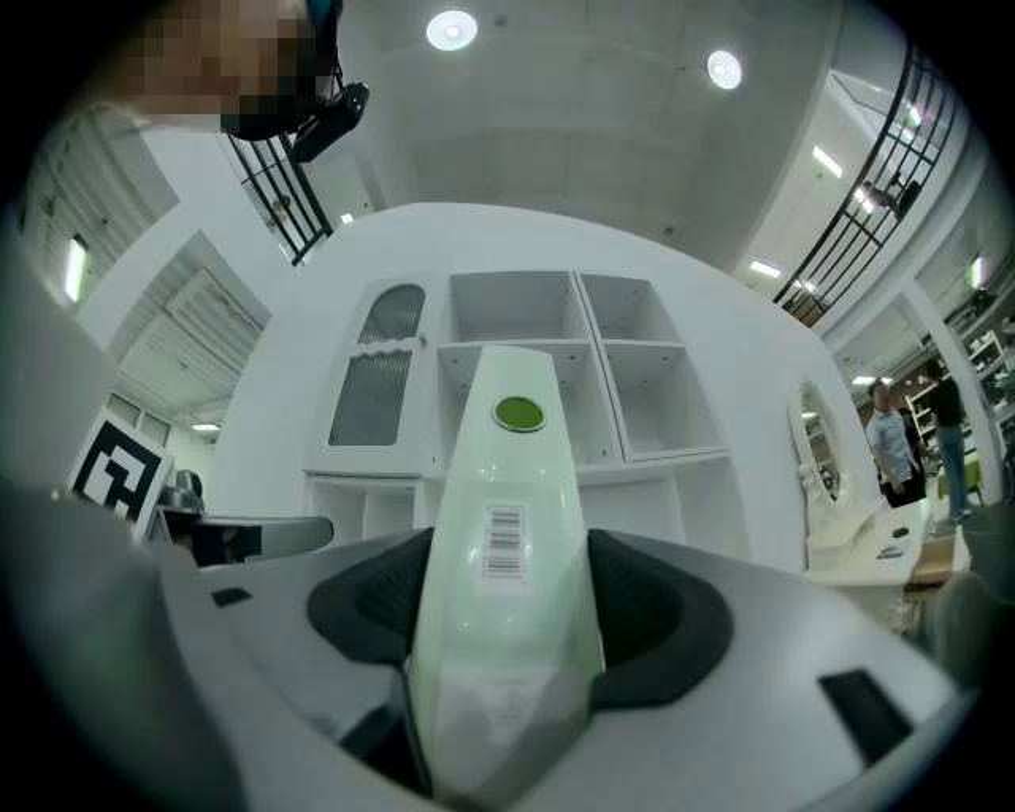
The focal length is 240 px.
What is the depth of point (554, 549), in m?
0.078
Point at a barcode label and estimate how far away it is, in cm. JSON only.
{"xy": [505, 562], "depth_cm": 7.2}
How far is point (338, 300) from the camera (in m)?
1.132
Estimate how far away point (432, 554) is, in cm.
7.5
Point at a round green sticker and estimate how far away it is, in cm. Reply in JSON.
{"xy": [516, 413], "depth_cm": 11.9}
